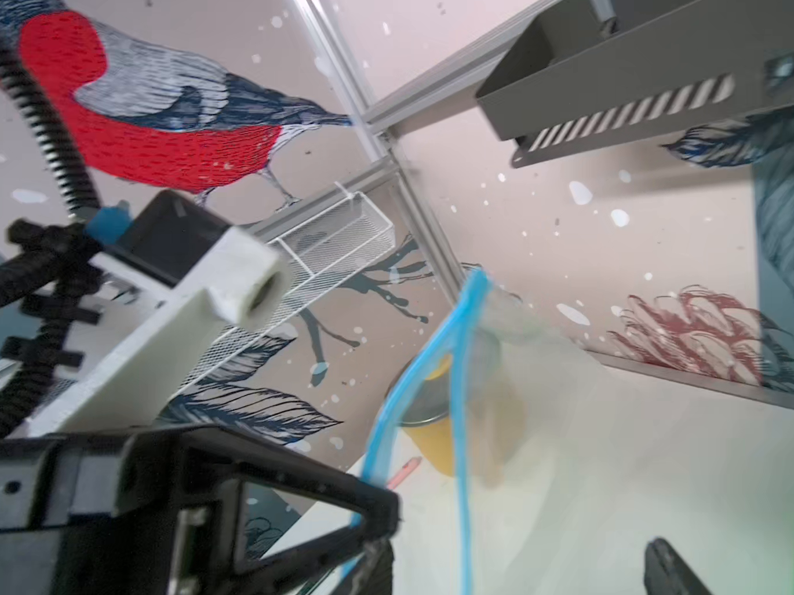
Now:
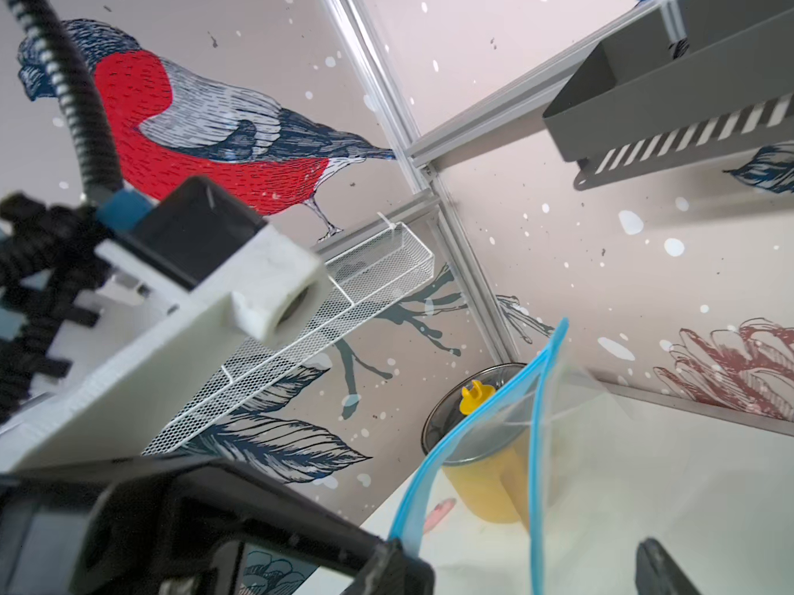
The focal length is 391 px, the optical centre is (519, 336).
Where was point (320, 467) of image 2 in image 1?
[292, 432]
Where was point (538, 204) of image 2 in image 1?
[494, 174]
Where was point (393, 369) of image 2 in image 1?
[360, 338]
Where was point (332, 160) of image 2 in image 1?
[285, 128]
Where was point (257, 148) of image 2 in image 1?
[204, 116]
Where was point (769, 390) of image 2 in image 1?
[706, 351]
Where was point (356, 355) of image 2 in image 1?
[321, 324]
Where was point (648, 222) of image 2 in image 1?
[595, 193]
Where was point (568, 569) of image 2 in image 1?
[518, 515]
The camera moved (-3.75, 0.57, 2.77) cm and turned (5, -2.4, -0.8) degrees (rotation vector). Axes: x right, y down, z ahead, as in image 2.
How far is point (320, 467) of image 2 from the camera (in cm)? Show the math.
Same point in image 1: (292, 432)
Lens distortion: small, but non-square pixels can throw off triangulation
Depth ≈ 62.3 cm
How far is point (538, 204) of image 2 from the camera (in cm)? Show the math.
Same point in image 1: (494, 174)
Lens distortion: small, but non-square pixels can throw off triangulation
Depth ≈ 57.5 cm
